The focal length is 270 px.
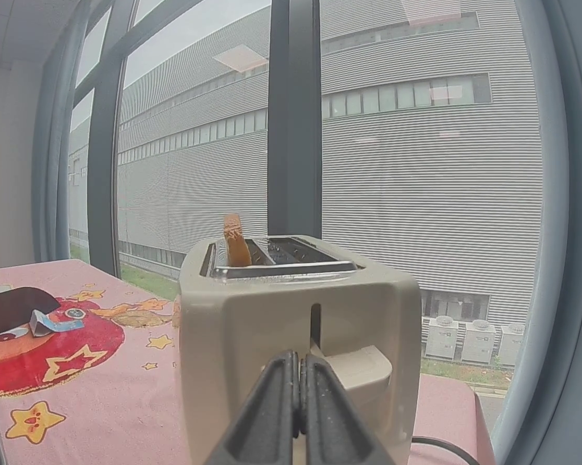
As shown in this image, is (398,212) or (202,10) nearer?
(398,212)

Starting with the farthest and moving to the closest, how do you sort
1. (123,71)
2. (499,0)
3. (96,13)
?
(96,13) > (123,71) > (499,0)

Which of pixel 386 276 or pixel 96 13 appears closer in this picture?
pixel 386 276

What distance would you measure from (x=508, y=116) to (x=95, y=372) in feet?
2.579

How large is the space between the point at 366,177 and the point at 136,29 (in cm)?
172.5

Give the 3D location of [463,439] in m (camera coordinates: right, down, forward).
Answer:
(0.145, 0.180, 0.172)

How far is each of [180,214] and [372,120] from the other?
2.890 ft

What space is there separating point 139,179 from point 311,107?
3.541 ft

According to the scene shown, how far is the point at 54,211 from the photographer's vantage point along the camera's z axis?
1717mm

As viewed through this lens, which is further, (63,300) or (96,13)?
(96,13)

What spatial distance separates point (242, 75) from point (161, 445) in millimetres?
1015

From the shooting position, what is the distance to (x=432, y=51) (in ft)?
1.643

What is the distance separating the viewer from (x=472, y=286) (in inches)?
20.02

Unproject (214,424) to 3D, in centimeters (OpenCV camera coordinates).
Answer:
(-3.2, 8.0, 9.6)

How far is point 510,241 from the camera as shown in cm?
43.5

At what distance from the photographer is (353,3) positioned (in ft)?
2.033

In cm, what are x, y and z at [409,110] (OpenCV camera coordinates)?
(26.9, -27.8, 54.9)

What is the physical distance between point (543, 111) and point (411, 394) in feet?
1.359

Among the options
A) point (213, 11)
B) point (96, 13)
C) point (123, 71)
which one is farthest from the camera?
point (96, 13)

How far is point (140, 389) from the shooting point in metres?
0.245

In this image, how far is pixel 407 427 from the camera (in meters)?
0.125

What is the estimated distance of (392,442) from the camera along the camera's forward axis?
0.396 feet

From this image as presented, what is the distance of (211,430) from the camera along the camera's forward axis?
0.316 feet
